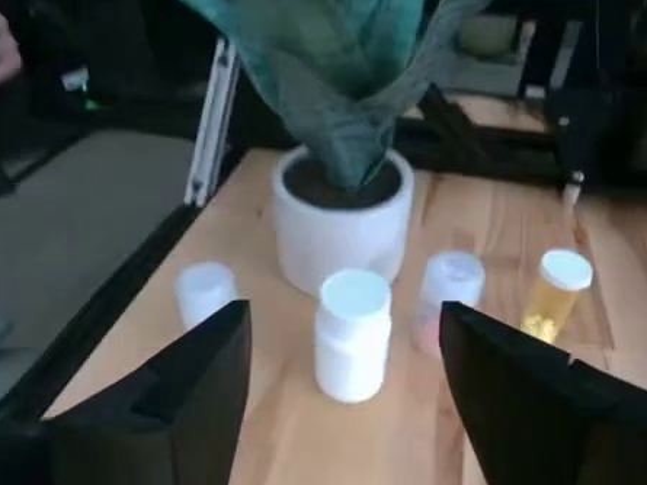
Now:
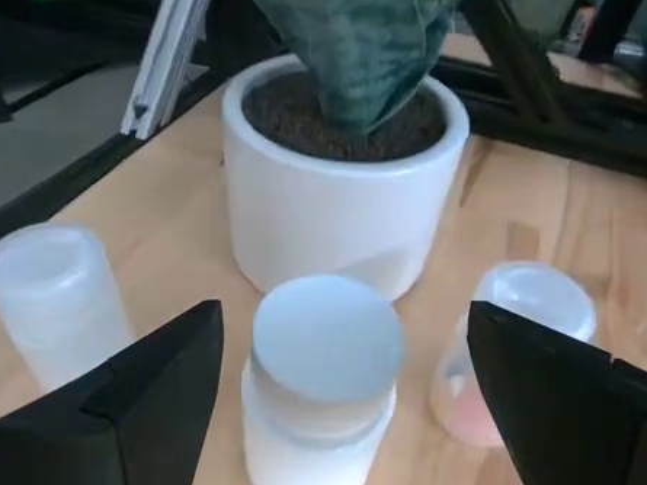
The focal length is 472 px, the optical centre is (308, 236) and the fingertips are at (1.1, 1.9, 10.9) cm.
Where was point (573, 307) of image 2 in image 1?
[475, 272]
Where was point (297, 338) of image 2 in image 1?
[344, 298]
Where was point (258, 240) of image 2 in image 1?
[300, 261]
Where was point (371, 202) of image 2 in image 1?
[364, 230]
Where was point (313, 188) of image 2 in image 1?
[329, 226]
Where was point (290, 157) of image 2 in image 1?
[315, 210]
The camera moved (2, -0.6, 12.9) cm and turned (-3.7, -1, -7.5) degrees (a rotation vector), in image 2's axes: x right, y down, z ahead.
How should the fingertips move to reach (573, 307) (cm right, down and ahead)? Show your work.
Match in image 1: (475, 272)
Lens distortion: small
Corrected for the turn = (475, 272) rotated by (3.7, 1, 7.5) degrees = (479, 264)
Parallax in x = 479 - 573 = -94 px
Pixels from centre = 479 - 308 = 171 px
Depth = (focal length × move right - pixels from centre × move ahead) / parallax = (472 × 2 - 171 × 12.9) / (-94) = (944 - 2205.9) / (-94) = -1261.9 / (-94) = 13.4 cm
Right of the camera = (x - centre x) × depth / focal length = (573 - 308) × 13.4 / 472 = 7.5 cm
Down from the camera = (y - centre y) × depth / focal length = (307 - 236) × 13.4 / 472 = 2.0 cm
From the fingertips = (right, down, depth) - fingertips = (7.5, 2.0, 13.4) - (1.1, 1.9, 10.9) = (6.4, 0.1, 2.5) cm
Would the fingertips close on that exact spot? no
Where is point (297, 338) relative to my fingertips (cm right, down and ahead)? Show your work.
Match in image 1: (344, 298)
Lens distortion: small
Corrected for the turn = (344, 298) rotated by (3.7, 1, 7.5) degrees = (346, 272)
Parallax in y = 272 - 338 = -66 px
Pixels from centre = 272 - 236 = 36 px
Depth = (focal length × move down - pixels from centre × move ahead) / parallax = (472 × (-0.6) - 36 × 12.9) / (-66) = (-283.2 - 464.4) / (-66) = -747.6 / (-66) = 11.3 cm
Right of the camera = (x - centre x) × depth / focal length = (297 - 308) × 11.3 / 472 = -0.3 cm
Down from the camera = (y - centre y) × depth / focal length = (338 - 236) × 11.3 / 472 = 2.4 cm
From the fingertips = (right, down, depth) - fingertips = (-0.3, 2.4, 11.3) - (1.1, 1.9, 10.9) = (-1.4, 0.5, 0.4) cm
Would the fingertips close on that exact spot? yes
